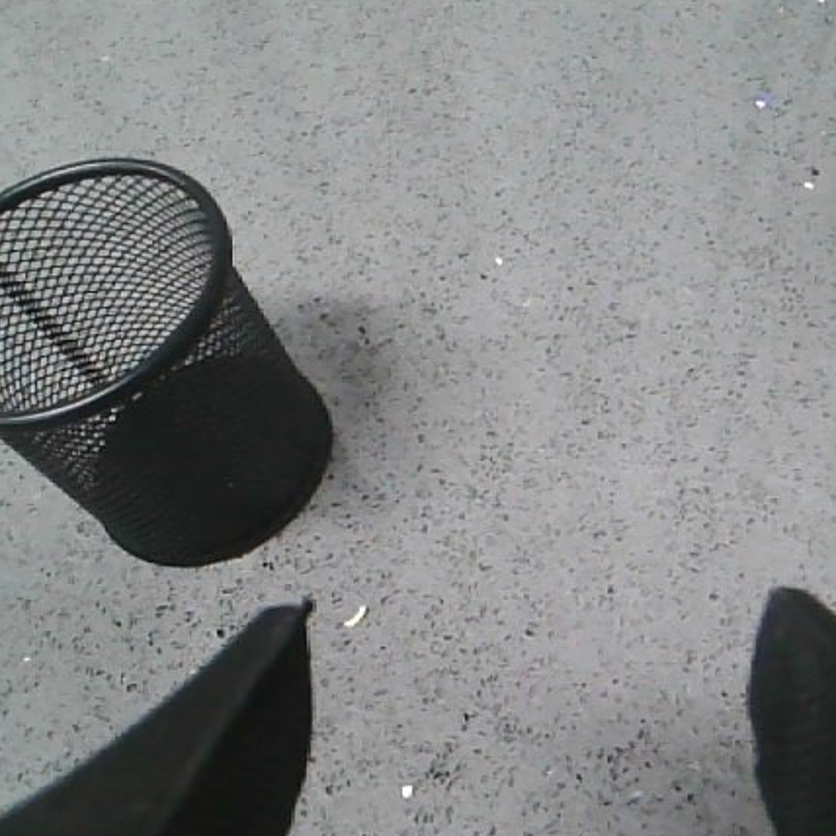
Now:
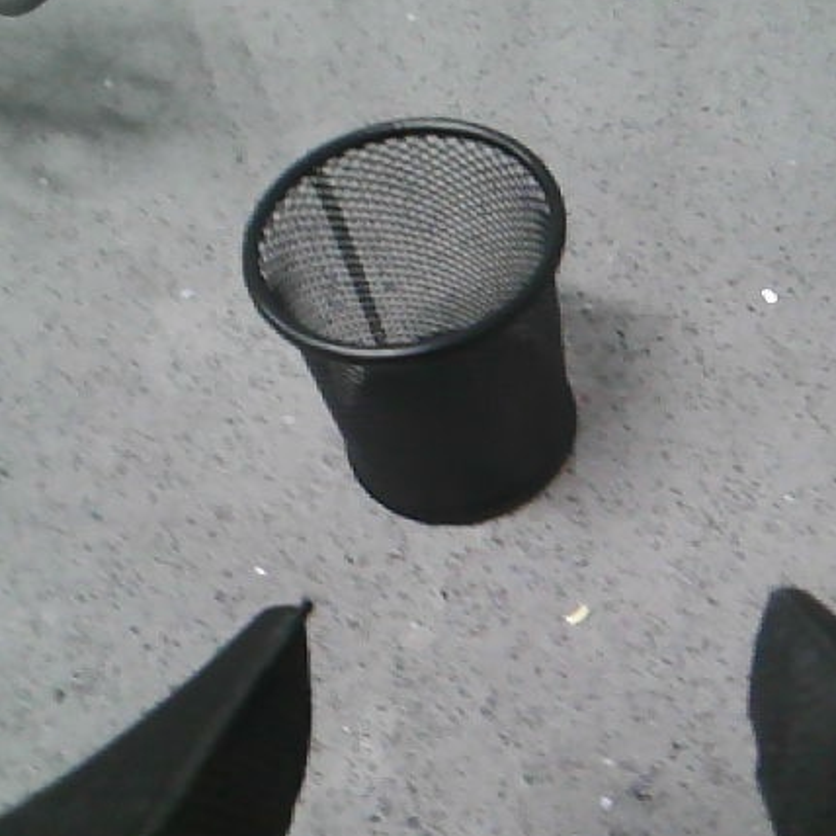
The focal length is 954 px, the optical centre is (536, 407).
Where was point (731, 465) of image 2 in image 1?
[485, 433]
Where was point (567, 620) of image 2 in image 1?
[346, 624]
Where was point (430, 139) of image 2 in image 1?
[86, 183]
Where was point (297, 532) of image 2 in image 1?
[60, 608]
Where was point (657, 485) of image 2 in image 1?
[417, 469]
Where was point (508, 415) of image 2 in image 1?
[227, 438]
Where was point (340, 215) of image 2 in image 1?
[16, 280]
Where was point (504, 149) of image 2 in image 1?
[155, 174]
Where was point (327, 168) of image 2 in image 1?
out of view
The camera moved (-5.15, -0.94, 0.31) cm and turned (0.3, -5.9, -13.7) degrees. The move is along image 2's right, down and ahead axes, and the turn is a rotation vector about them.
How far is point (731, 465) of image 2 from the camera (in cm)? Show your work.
Same point in image 1: (485, 433)
Lens distortion: small
Without the rotation = (485, 433) rotated by (-0.3, 5.9, 13.7) degrees = (577, 437)
Disparity in x = 577 - 731 = -154 px
Pixels from centre = 577 - 536 = 41 px
Depth = (focal length * move right - pixels from centre * move ahead) / disparity = (954 * (-5.15) - 41 * 0.31) / (-154) = (-4913.1 - 12.71) / (-154) = -4925.81 / (-154) = 32.0 cm
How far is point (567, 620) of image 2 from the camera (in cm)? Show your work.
Same point in image 1: (346, 624)
Lens distortion: small
Without the rotation = (346, 624) rotated by (-0.3, 5.9, 13.7) degrees = (400, 587)
Disparity in x = 400 - 567 = -167 px
Pixels from centre = 400 - 536 = -136 px
Depth = (focal length * move right - pixels from centre * move ahead) / disparity = (954 * (-5.15) - (-136) * 0.31) / (-167) = (-4913.1 - (-42.16)) / (-167) = -4870.94 / (-167) = 29.2 cm
